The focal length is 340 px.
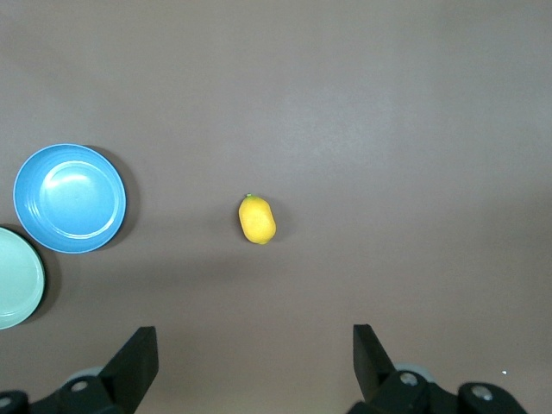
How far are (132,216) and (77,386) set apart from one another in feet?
1.85

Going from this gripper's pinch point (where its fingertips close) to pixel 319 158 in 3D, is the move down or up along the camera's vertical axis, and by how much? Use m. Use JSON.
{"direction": "up", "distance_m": 0.152}

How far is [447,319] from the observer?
0.66 meters

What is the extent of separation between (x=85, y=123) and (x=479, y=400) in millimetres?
682

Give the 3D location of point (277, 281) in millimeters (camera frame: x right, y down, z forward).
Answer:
(-1, 141, 645)

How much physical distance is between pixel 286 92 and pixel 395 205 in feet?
0.96

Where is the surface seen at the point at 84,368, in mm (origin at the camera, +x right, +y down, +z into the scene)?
(-386, 320, 659)

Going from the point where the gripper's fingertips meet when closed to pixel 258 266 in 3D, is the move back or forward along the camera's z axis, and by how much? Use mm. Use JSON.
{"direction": "forward", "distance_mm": 477}

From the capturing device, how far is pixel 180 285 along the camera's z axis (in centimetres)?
64.2

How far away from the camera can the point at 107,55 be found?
58.8 centimetres

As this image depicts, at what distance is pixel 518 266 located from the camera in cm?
65.1

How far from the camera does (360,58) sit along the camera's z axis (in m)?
0.60

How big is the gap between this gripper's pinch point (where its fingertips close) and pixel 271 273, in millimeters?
484

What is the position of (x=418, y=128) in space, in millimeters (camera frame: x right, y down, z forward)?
(260, -149, 614)

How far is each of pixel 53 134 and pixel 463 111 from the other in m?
0.75

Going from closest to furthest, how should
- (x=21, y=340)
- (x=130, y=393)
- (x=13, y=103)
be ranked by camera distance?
(x=130, y=393)
(x=13, y=103)
(x=21, y=340)

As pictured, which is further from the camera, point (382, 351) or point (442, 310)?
point (442, 310)

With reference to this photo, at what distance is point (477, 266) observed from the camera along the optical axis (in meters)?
0.65

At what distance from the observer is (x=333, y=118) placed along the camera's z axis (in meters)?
0.61

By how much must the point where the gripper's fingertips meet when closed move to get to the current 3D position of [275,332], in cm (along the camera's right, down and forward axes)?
(0.6, 18.5, 49.4)

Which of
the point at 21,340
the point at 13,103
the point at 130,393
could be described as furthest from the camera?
the point at 21,340

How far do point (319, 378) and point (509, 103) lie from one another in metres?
0.64

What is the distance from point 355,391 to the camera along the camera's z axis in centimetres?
67.6

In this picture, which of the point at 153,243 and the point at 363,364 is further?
the point at 153,243

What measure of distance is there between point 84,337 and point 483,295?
79.2 centimetres

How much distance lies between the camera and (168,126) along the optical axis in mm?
605
